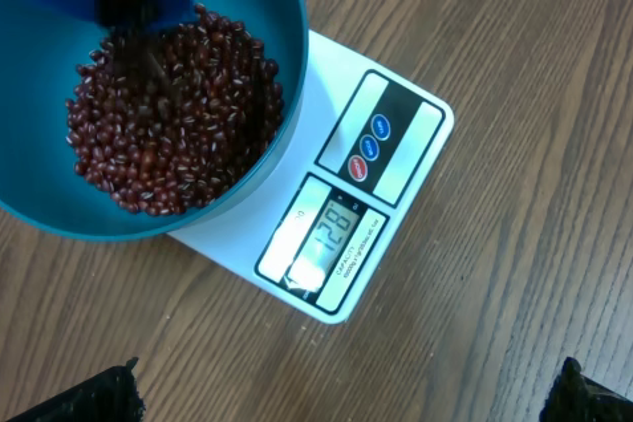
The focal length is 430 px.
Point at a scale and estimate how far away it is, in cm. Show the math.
Pixel: (300, 236)
Edge pixels: (254, 284), (380, 66)
Span in pixels = √((380 − 254)² + (284 − 66)²) = 252 px
Physical span ≈ 15.1 cm
Distance = focal length × physical span / span in pixels = 430 × 15.1 / 252 = 25.8 cm
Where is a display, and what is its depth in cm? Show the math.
Pixel: (332, 230)
Edge pixels: (298, 289), (345, 207)
Span in pixels = √((345 − 298)² + (289 − 207)²) = 95 px
Physical span ≈ 5.6 cm
Distance = focal length × physical span / span in pixels = 430 × 5.6 / 95 = 25.3 cm
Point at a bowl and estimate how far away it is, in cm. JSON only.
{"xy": [11, 47], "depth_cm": 21.4}
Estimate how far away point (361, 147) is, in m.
0.259
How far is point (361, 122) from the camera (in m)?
0.260
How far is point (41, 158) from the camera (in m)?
0.220
